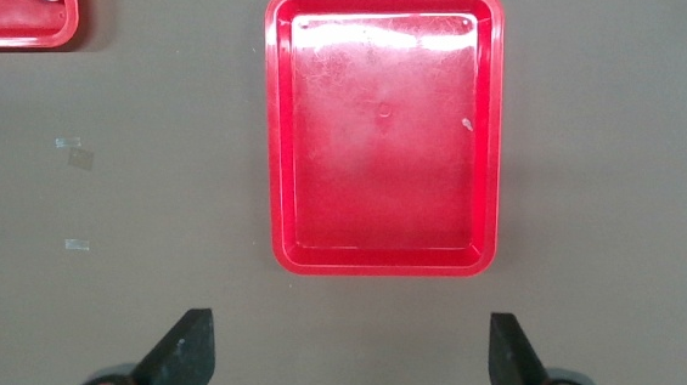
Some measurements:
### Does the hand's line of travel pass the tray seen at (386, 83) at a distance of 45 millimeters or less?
Nope.

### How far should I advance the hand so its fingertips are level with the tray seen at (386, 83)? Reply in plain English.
I'd say 406 millimeters.

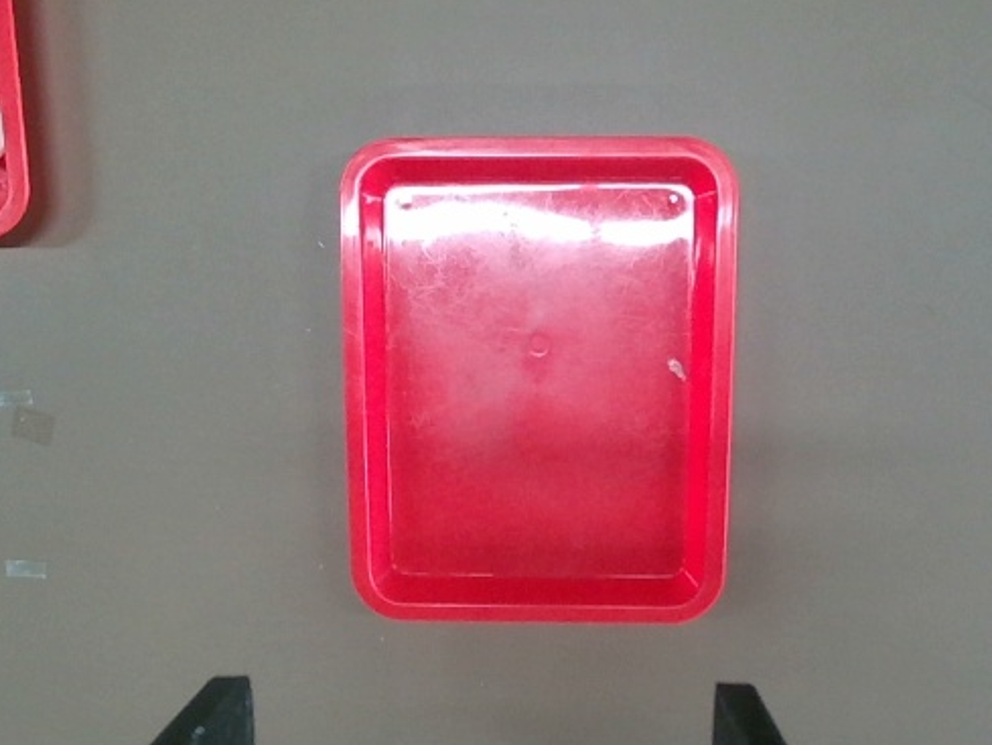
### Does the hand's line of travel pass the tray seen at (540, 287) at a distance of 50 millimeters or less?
Nope.

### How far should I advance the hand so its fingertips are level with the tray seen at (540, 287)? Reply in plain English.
I'd say 407 millimeters.

